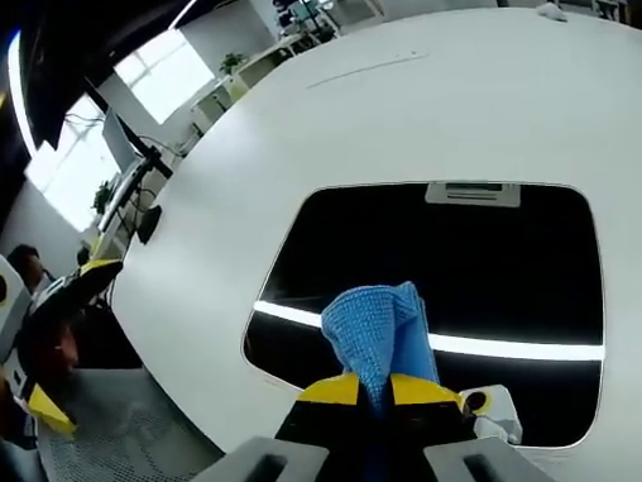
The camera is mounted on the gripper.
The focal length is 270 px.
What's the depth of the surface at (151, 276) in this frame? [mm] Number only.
377

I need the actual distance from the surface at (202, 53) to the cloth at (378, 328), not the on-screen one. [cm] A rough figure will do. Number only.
552

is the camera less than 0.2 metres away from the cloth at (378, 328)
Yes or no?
yes

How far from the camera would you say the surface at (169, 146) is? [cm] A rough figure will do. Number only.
395

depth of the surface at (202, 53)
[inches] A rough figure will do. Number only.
144

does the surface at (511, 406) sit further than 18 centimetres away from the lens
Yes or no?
no

